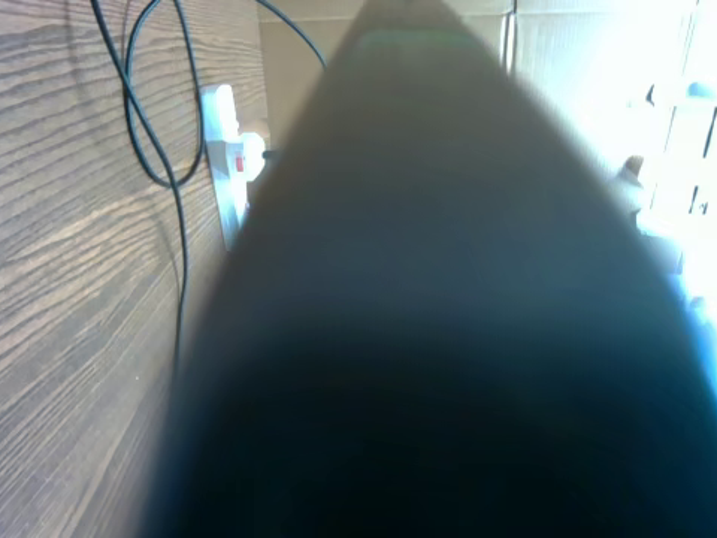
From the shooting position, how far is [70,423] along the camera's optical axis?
312mm

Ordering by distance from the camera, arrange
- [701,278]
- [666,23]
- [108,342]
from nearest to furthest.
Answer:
[108,342]
[666,23]
[701,278]

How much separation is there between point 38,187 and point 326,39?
697mm

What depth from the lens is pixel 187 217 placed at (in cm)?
50.9

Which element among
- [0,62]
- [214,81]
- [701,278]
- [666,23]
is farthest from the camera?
[701,278]

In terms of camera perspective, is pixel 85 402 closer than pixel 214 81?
Yes

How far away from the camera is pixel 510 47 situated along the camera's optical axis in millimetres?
848

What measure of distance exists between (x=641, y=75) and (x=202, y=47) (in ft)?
2.48

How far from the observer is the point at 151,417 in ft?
1.38

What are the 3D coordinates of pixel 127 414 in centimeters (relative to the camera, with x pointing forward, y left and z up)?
(38.1, 18.1, -11.4)

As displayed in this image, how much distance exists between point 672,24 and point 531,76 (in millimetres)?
248

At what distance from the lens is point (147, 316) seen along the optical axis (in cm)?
41.8

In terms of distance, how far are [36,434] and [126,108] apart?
0.816 ft

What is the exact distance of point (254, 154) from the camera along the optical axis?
1.891 feet

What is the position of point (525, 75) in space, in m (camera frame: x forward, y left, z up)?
(0.868, -0.300, 0.349)

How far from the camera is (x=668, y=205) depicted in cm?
95.9

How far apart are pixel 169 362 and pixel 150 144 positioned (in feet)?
0.66

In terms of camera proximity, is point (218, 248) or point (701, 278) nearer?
point (218, 248)

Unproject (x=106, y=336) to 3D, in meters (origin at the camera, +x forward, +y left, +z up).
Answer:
(0.355, 0.184, -0.050)

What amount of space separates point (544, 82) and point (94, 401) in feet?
2.82

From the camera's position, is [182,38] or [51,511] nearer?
[51,511]

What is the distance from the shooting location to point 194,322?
20.51 inches

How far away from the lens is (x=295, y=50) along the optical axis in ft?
2.88
